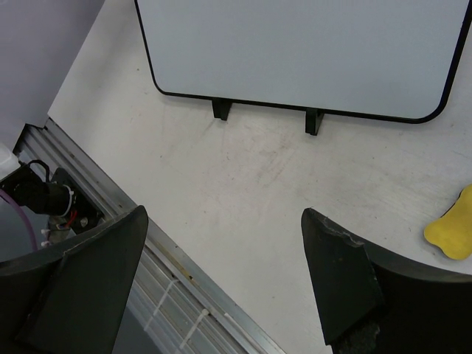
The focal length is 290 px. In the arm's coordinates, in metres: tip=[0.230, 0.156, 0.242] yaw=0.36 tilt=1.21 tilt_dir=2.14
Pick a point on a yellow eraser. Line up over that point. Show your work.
Yellow eraser: at (451, 234)
Where the gripper would land: (324, 241)
Error right in the picture ≈ 0.123 m
Error up in the picture ≈ 0.002 m
Picture right, in the arm's axes = (cos(yaw), sin(yaw)) = (cos(0.36), sin(0.36)) = (0.936, 0.352)
Picture up, in the arm's axes = (-sin(yaw), cos(yaw)) = (-0.352, 0.936)
Move = error right × picture right + error up × picture up = 0.123 × (0.936, 0.352) + 0.002 × (-0.352, 0.936) = (0.114, 0.045) m
Goal = tip + move = (0.230, 0.156) + (0.114, 0.045) = (0.344, 0.201) m
Distance to move = √(0.114² + 0.045²) = 0.123 m
Lined up before moving (within 0.02 m)? 0.123 ≥ 0.02, so no
